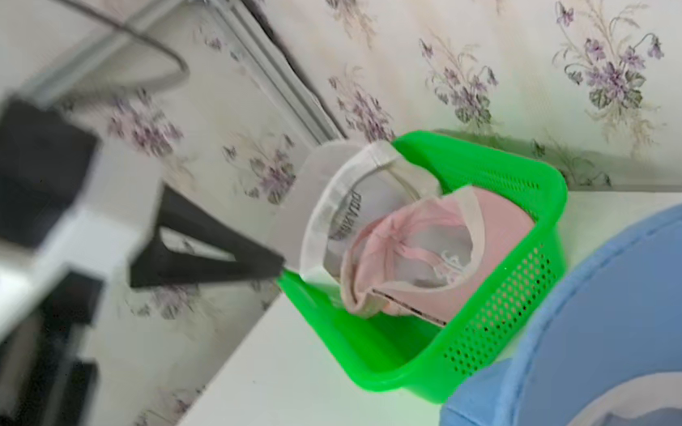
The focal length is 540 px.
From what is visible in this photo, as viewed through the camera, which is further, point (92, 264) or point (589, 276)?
point (92, 264)

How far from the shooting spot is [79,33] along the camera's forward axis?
2.632 feet

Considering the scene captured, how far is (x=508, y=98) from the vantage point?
645 millimetres

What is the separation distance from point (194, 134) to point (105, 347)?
0.298m

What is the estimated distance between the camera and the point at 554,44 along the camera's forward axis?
1.800 ft

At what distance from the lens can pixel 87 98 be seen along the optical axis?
0.814 meters

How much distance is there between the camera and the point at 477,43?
625 mm

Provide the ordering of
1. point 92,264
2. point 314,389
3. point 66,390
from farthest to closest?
point 314,389 → point 66,390 → point 92,264

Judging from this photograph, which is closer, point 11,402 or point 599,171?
point 11,402

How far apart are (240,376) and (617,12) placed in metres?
0.639

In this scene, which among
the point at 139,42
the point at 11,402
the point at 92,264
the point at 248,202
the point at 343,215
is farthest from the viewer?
the point at 248,202

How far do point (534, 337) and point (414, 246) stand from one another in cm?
59.4

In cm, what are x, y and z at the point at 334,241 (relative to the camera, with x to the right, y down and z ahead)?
(0.1, 3.5, 74.1)

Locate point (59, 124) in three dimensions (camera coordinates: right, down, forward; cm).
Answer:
(-8.0, -2.5, 18.9)

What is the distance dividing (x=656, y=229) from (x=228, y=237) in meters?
0.226

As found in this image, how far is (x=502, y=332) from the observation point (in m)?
0.504

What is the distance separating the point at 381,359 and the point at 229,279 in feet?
0.987

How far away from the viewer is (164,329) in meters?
0.869

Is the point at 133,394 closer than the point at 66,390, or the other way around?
the point at 66,390

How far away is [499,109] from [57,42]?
55.7cm

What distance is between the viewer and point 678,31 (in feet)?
1.448

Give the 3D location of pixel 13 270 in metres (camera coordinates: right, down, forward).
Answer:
(-0.092, 0.016, 0.190)

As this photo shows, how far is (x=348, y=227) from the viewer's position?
0.771 meters
